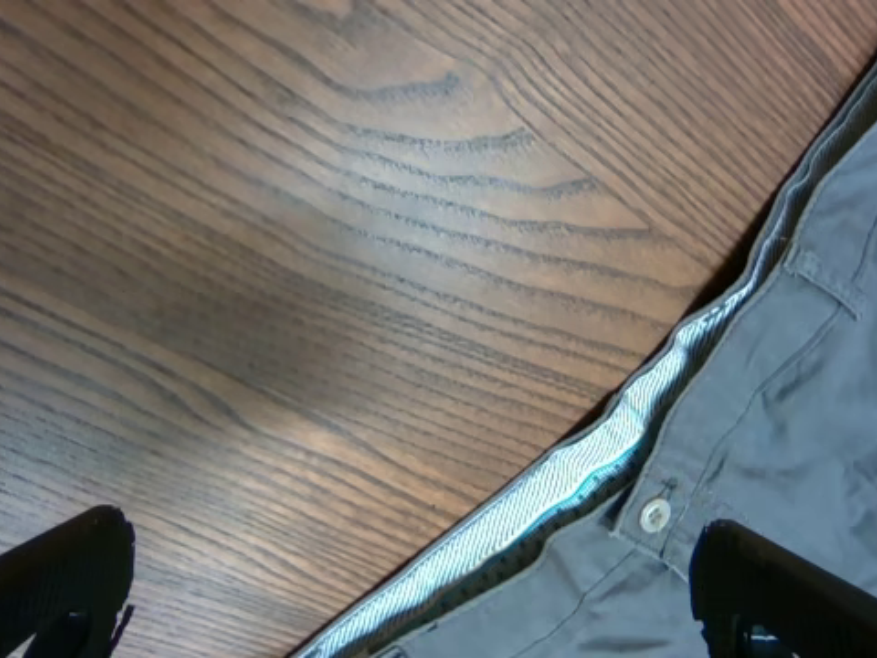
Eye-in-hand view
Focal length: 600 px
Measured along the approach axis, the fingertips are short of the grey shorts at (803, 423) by 155 mm.
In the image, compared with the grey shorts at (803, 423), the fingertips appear lower.
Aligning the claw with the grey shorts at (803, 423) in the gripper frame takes 179 mm to the right and 85 mm down.
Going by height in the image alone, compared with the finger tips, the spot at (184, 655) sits lower.
